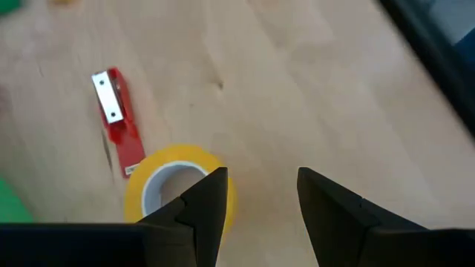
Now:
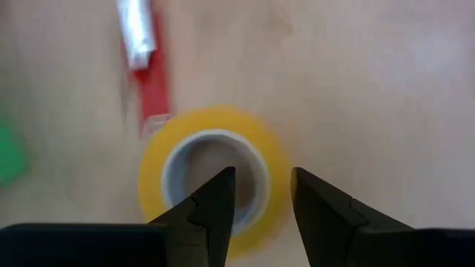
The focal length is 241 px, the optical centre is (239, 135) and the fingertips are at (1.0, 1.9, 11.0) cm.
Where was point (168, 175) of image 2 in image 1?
[147, 202]
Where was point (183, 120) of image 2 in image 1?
[154, 156]
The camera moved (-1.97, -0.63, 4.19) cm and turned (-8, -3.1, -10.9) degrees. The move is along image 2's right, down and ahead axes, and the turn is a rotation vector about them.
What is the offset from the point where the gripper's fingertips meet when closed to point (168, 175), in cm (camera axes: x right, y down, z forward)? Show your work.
Match in image 1: (147, 202)
Lens distortion: small
Corrected for the turn = (147, 202) rotated by (8, 3.1, 10.9) degrees = (156, 150)
Parallax in y = 150 − 175 = -25 px
Pixels from centre = 150 − 135 = 15 px
Depth = (focal length × move down − pixels from centre × move ahead) ÷ parallax = (241 × (-0.63) − 15 × 4.19) ÷ (-25) = (-151.83 − 62.85) ÷ (-25) = -214.68 ÷ (-25) = 8.6 cm
Right of the camera = (x − centre x) × depth ÷ focal length = (168 − 239) × 8.6 ÷ 241 = -2.5 cm
Down from the camera = (y − centre y) × depth ÷ focal length = (175 − 135) × 8.6 ÷ 241 = 1.4 cm
From the fingertips = (right, down, depth) − fingertips = (-2.5, 1.4, 8.6) − (1.0, 1.9, 11.0) = (-3.5, -0.5, -2.4) cm
Between the fingers? maybe
